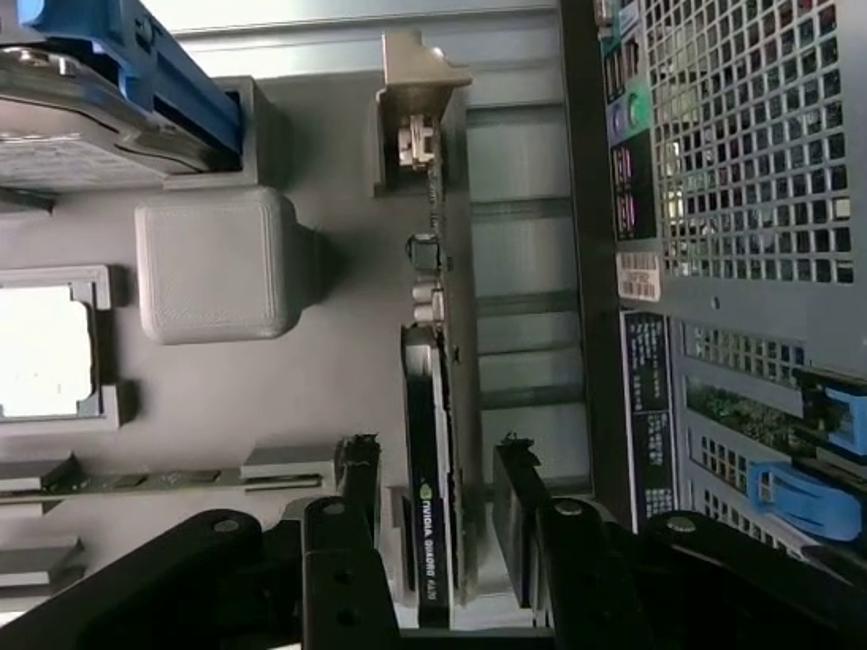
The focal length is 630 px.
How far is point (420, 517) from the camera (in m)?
0.18
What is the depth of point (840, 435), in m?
0.12
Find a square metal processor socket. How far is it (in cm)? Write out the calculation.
Position in the image: (37, 381)
Opposite edges: (39, 270), (48, 433)
Apparent size = sqrt((48 - 39)^2 + (433 - 270)^2) = 163 px
Real size ≈ 6.4 cm
Distance from the camera = focal length * real size / apparent size = 630 * 6.4 / 163 = 24.7 cm
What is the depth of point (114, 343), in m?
0.25
